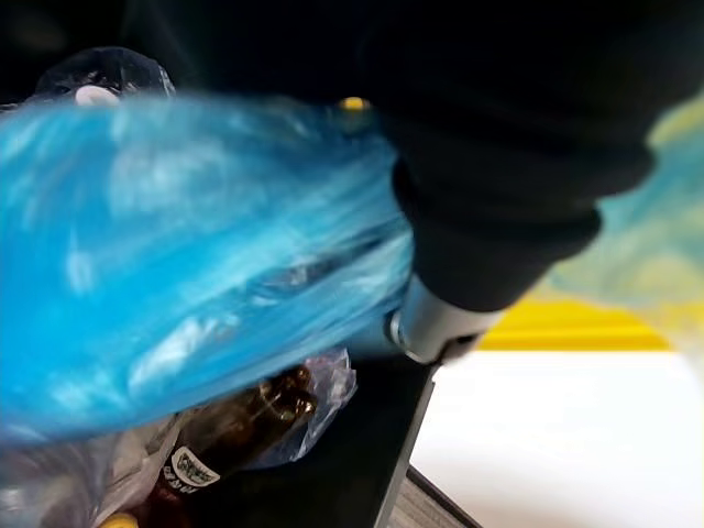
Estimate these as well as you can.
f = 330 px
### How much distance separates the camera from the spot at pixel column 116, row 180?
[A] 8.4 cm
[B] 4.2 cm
A

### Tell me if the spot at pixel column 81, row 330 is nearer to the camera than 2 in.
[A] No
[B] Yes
A

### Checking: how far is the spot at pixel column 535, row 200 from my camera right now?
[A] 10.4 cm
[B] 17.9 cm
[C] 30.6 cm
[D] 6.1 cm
D

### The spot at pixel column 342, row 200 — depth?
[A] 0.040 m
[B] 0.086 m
B

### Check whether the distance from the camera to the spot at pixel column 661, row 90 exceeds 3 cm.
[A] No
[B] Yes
B

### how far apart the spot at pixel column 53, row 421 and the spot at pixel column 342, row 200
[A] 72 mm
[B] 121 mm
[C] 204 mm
B

